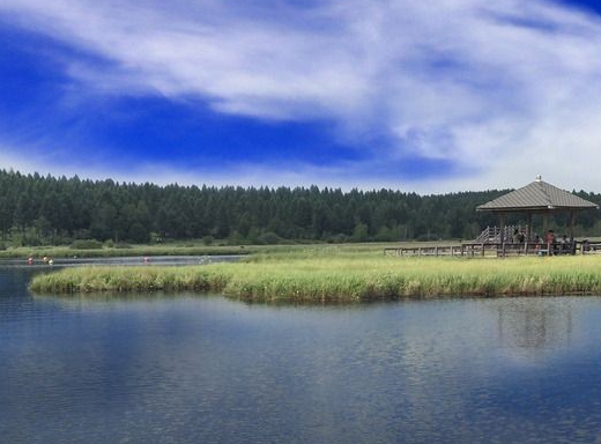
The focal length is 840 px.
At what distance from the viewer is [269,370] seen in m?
19.2

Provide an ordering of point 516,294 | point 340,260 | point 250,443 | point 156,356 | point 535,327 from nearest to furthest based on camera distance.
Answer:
1. point 250,443
2. point 156,356
3. point 535,327
4. point 516,294
5. point 340,260

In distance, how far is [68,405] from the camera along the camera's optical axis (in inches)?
632

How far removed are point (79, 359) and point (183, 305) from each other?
14.8m

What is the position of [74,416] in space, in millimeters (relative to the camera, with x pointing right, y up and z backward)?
(-4015, -3475, -14990)

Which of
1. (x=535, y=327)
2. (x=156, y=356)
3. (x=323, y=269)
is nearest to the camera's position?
(x=156, y=356)

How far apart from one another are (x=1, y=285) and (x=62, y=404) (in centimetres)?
3748

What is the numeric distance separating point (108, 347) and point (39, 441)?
1070 cm

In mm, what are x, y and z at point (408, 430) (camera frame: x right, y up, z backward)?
(1731, -3346, -13202)

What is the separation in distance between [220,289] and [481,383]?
1116 inches

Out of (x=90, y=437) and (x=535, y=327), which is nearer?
(x=90, y=437)

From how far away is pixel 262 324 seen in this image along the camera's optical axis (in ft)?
94.7

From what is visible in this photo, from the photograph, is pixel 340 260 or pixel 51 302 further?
pixel 340 260

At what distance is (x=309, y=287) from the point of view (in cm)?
3752

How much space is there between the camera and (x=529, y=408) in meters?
14.6

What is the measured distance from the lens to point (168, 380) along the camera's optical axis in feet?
60.5

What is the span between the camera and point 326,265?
1965 inches

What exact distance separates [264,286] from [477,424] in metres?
26.2

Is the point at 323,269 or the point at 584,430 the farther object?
the point at 323,269

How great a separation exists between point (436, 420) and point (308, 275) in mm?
26572

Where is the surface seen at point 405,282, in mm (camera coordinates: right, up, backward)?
(4848, -2821, -38687)

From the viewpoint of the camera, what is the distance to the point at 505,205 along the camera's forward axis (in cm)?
5278

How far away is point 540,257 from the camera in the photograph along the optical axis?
51577 millimetres
